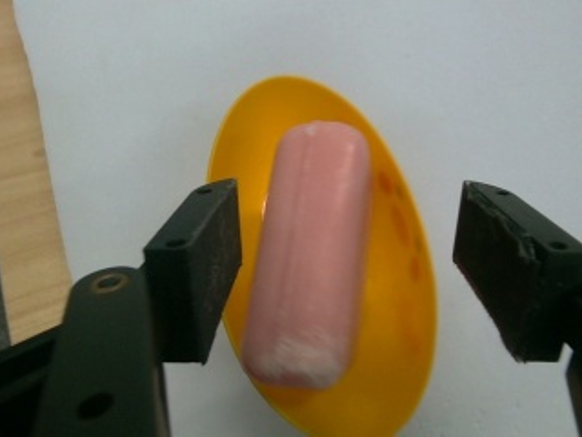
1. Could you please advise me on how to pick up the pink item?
Please hold it gently around its middle so that it isn't squashed.
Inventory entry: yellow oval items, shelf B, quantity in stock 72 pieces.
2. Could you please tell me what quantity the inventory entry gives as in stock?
The inventory entry gives 72 pieces in stock.
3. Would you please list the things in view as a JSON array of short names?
["pink sausage-shaped object", "yellow oval dish", "black gripper jaws", "white surface", "wooden surface"]
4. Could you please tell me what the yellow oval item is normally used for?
Holding or serving food
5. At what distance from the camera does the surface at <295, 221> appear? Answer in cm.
12.9
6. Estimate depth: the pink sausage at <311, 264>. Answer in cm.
12.5
